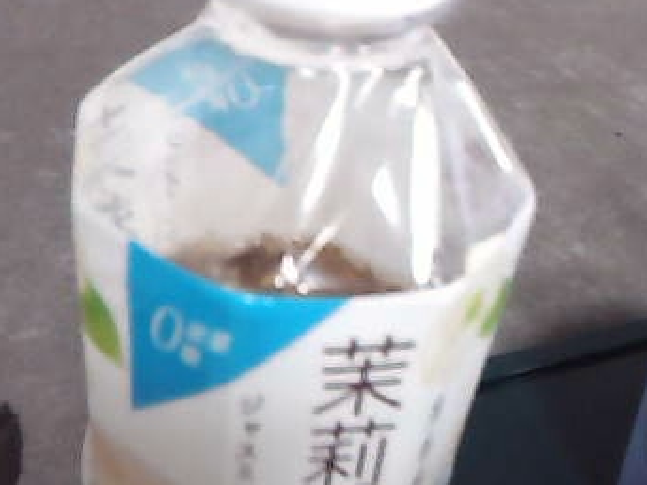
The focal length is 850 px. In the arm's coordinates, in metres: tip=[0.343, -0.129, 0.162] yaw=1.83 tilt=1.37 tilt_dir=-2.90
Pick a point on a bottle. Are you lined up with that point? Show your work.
Bottle: pixel (307, 198)
Where the gripper would land if it went straight down: (346, 424)
Gap right in the picture ≈ -0.009 m
Gap up in the picture ≈ -0.005 m (as if seen from straight overhead; perspective puts the point's pixel above the landing spot)
Picture right, in the arm's axes = (cos(yaw), sin(yaw)) = (cos(1.83), sin(1.83)) = (-0.256, 0.967)
Picture up, in the arm's axes = (-sin(yaw), cos(yaw)) = (-0.967, -0.256)
Move = gap right * picture right + gap up * picture up = -0.009 * (-0.256, 0.967) + (-0.005) * (-0.967, -0.256) = (0.007, -0.007) m
New position = tip + move = (0.343, -0.129) + (0.007, -0.007) = (0.350, -0.136) m
Length of the move = sqrt(0.007^2 + (-0.007)^2) = 0.010 m
Lined up (within 0.02 m)? 0.010 < 0.02, so yes
